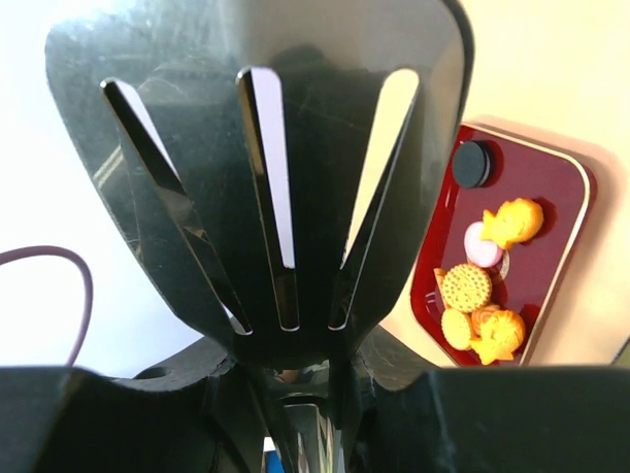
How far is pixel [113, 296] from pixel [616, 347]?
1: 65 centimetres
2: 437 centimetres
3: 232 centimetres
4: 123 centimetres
1

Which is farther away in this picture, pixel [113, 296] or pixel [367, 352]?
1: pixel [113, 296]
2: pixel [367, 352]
1

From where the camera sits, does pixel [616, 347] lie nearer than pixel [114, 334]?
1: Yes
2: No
1

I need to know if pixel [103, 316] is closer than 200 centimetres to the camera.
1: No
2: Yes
2

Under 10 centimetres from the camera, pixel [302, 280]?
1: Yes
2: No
1

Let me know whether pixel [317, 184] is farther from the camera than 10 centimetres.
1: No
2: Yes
1

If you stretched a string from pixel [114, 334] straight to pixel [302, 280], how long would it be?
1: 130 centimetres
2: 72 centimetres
2

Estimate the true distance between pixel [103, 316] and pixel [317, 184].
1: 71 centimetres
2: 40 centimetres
1

